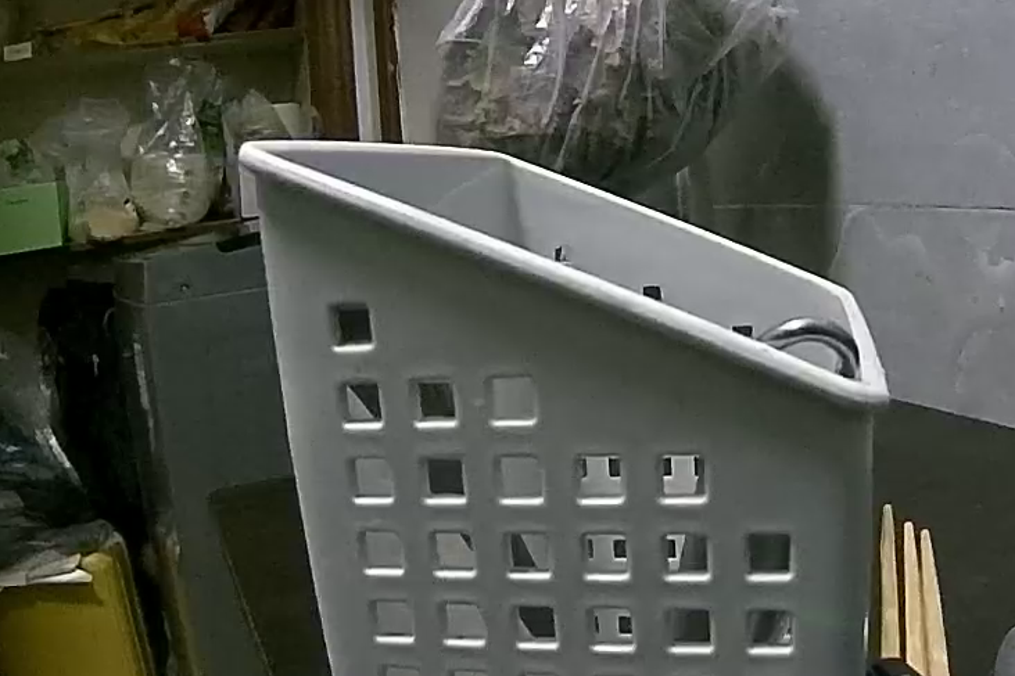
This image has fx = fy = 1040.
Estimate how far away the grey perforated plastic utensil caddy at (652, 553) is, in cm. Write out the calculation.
Actual size: about 6.9 cm
Endpoints: (309, 556), (870, 552)
Size in the image = sqrt((870 - 309)^2 + (556 - 552)^2) = 561 px
Distance = focal length * actual size / size in the image = 1040 * 6.9 / 561 = 12.8 cm
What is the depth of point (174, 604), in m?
1.440
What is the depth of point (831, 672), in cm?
12.2
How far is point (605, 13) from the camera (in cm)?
63.8
